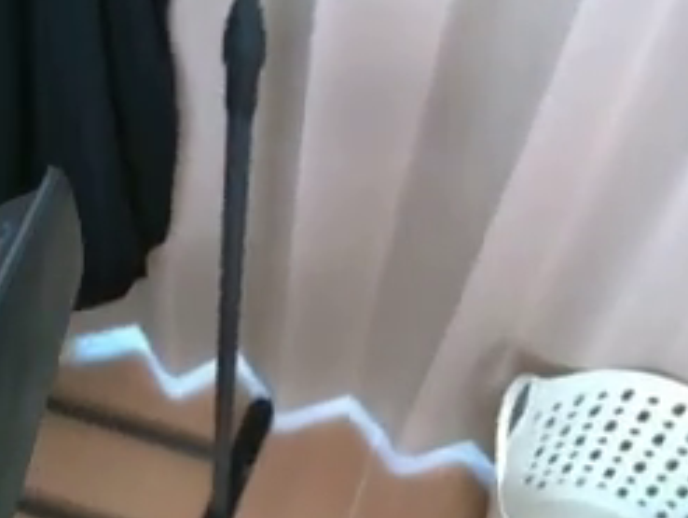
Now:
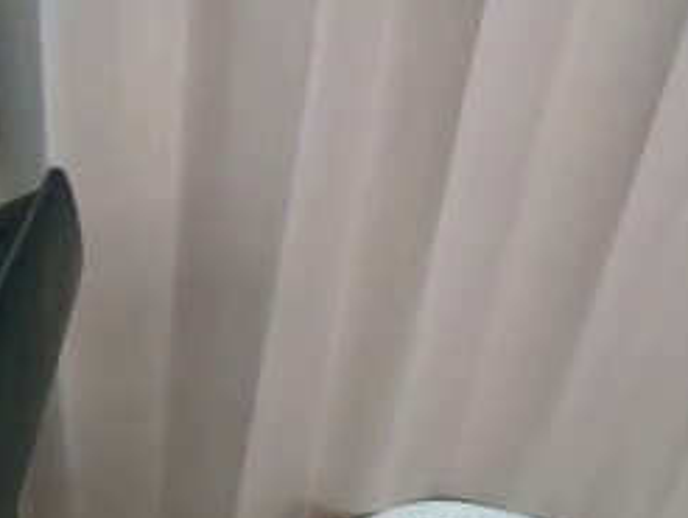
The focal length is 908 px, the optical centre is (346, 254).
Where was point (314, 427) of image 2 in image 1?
[539, 272]
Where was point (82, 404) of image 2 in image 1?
[315, 202]
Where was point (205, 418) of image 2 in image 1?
[431, 240]
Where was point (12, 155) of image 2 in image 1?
out of view
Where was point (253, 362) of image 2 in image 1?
[490, 195]
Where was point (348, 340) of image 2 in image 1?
[595, 192]
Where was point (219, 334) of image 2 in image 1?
[462, 160]
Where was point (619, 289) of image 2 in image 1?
out of view
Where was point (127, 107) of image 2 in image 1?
out of view
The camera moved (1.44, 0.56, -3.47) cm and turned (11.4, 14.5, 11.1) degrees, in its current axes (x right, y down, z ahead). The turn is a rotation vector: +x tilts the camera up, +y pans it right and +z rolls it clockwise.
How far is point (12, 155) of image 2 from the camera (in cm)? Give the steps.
In image 1: out of view, so can't triangulate
Depth ≈ 84.9 cm
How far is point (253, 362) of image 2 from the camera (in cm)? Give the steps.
In image 1: (490, 195)
Lens distortion: small
Corrected for the turn = (490, 195) rotated by (-11.4, -14.5, -11.1) degrees = (263, 372)
Shift in x = 263 - 253 = 10 px
Pixels from centre = 263 - 346 = -83 px
Depth = (focal length * move right - pixels from centre * move ahead) / shift = (908 * 1.44 - (-83) * (-3.47)) / 10 = (1307.52 - 288.01) / 10 = 1019.51 / 10 = 102.0 cm
